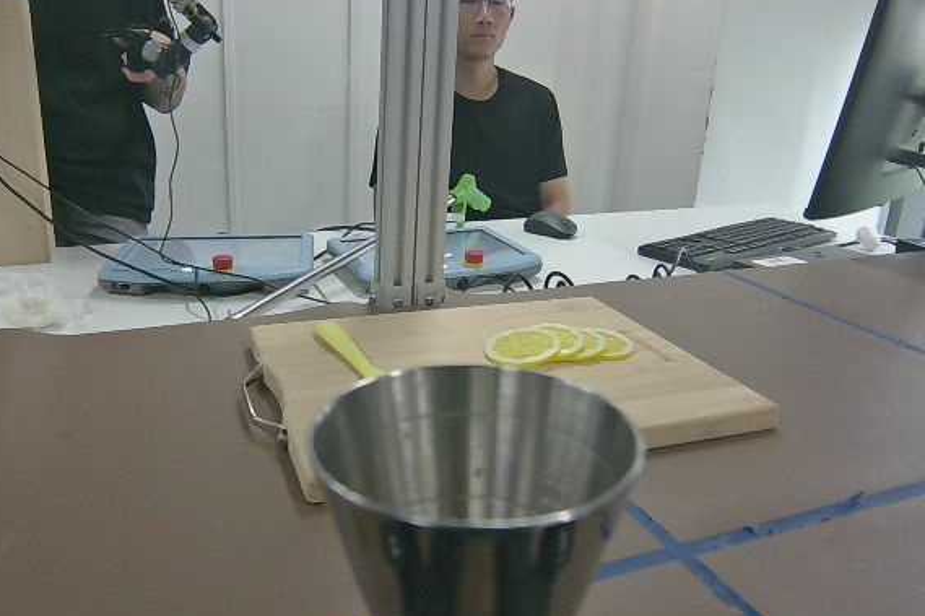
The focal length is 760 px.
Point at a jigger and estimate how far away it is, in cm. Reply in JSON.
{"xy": [442, 564], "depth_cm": 17.4}
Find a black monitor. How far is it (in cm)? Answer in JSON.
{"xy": [872, 166], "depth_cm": 106.7}
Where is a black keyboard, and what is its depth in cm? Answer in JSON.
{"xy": [714, 249], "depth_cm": 130.0}
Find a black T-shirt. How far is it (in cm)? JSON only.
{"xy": [508, 138], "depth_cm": 182.0}
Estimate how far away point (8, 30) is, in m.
1.08
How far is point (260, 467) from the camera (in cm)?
45.8
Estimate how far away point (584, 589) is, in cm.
19.1
